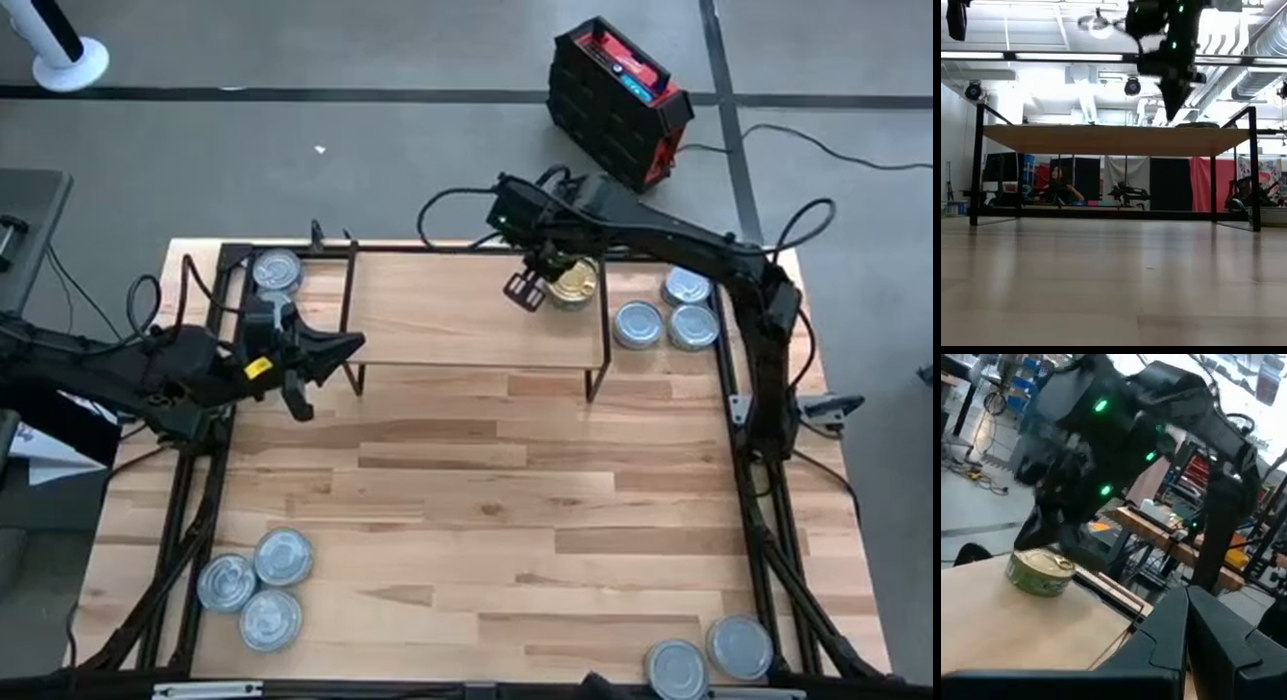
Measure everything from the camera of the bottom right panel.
Operator: Give the two-axis move, ignoring depth, that centers the gripper on the board at (947, 630). Use m. Reply in plain English.
Robot: Go 0.206 m to the left and 0.126 m down.
Operator: If the end effector travels 0.1 m straight along where it's pointed, does it stop short of the board at (947, 630)?
Robot: Yep.
